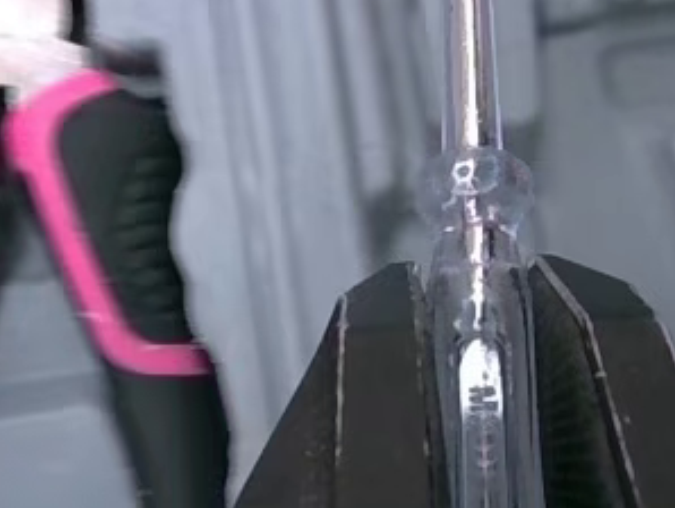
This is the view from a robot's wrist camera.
For the point at (x=254, y=357) versus the point at (x=297, y=450), the deeper object is the point at (x=254, y=357).
The distance between the lens and the point at (x=132, y=259) is 12.2 centimeters.
From the viewpoint of this photo, the point at (x=66, y=51) is 12.6 centimeters away.
The point at (x=503, y=223) appears at a camera distance of 10.2 centimeters.
Relative to the camera, the point at (x=472, y=227) sits at a depth of 10.2 centimeters.
